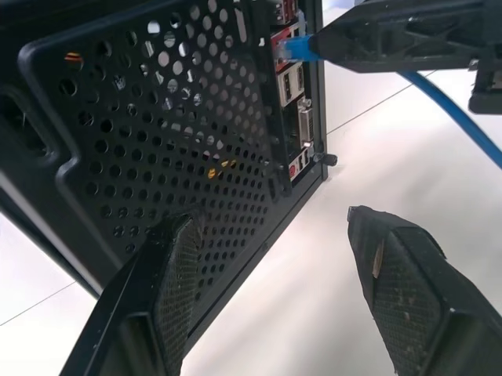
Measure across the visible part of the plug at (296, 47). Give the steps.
True size ≈ 1.2 cm
Endpoints: (295, 36), (299, 60)
Size in the image = sqrt((299 - 295)^2 + (60 - 36)^2) = 24 px
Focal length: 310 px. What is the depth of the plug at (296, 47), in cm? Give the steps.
Distance from the camera = focal length * true size / size in the image = 310 * 1.2 / 24 = 15.5 cm
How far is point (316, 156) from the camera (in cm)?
23.8
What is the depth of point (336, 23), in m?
0.13
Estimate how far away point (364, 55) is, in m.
0.12
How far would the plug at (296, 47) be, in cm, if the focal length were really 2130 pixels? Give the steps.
Distance from the camera = focal length * true size / size in the image = 2130 * 1.2 / 24 = 106.5 cm
